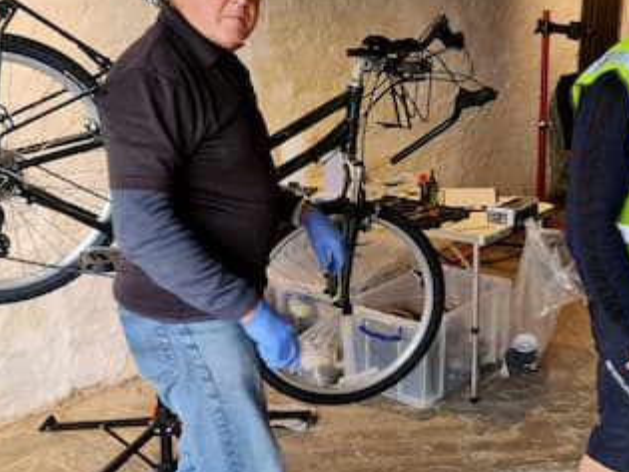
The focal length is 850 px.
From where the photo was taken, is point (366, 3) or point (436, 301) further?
point (366, 3)

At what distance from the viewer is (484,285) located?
335 centimetres

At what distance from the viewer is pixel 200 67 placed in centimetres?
146

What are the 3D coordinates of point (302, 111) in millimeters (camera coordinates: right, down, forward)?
(-50, -554, 3831)

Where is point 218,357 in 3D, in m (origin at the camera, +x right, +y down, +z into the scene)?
(-0.18, 0.23, 1.59)

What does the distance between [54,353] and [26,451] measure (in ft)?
1.28

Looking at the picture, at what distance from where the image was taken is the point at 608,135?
156 cm

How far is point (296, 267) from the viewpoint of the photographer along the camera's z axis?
10.7ft

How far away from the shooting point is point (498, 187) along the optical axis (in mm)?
5526

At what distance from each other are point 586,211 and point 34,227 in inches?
78.3

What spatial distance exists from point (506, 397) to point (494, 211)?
27.8 inches

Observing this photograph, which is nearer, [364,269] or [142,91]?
[142,91]

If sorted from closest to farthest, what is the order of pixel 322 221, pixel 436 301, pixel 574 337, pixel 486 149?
pixel 322 221 < pixel 436 301 < pixel 574 337 < pixel 486 149

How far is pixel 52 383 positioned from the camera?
3.15 metres

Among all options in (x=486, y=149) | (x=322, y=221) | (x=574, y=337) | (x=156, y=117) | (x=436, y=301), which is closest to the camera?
(x=156, y=117)

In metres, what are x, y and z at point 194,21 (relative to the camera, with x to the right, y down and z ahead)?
(-0.21, -0.37, 1.50)

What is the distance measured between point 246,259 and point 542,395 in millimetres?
1932

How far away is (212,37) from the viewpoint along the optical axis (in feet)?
4.96

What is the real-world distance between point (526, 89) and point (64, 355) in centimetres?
368

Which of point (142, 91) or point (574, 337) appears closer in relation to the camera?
point (142, 91)

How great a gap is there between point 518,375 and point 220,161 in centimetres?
219

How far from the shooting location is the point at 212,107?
4.80 ft

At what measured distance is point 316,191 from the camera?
322 cm
